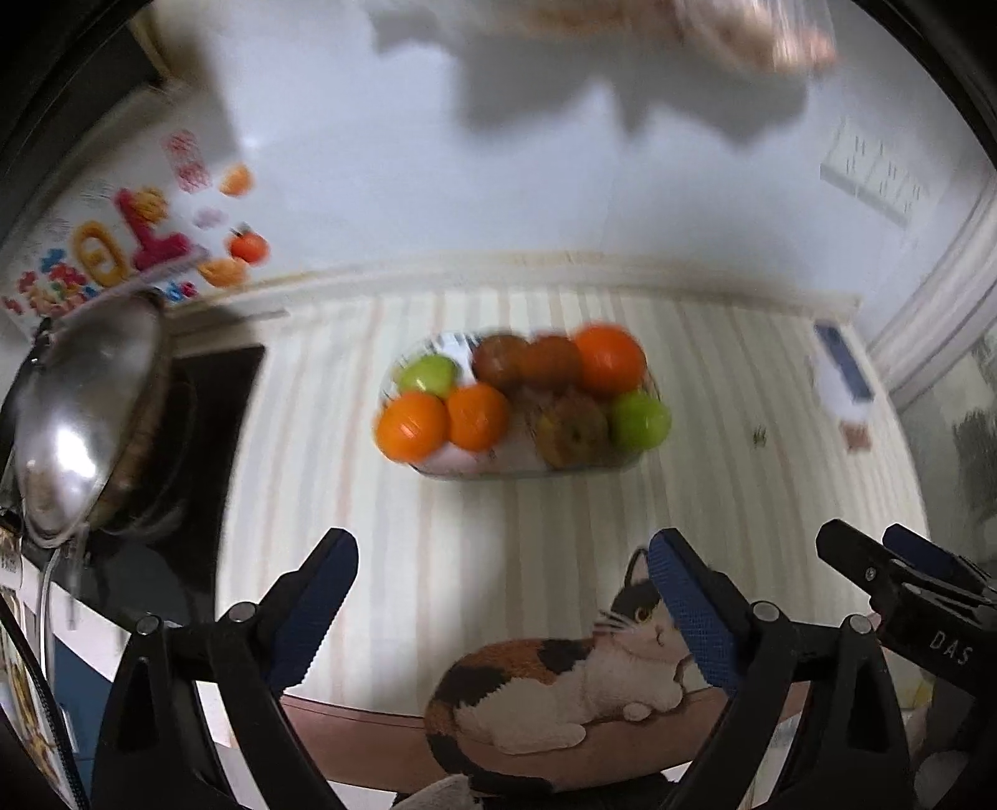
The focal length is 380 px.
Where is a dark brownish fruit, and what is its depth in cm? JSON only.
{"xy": [496, 356], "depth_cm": 34.4}
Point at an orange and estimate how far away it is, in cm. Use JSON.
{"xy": [410, 431], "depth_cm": 30.0}
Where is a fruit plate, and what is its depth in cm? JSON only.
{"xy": [514, 457], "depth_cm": 35.5}
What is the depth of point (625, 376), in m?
0.332
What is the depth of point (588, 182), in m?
0.340
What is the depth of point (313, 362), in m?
0.417
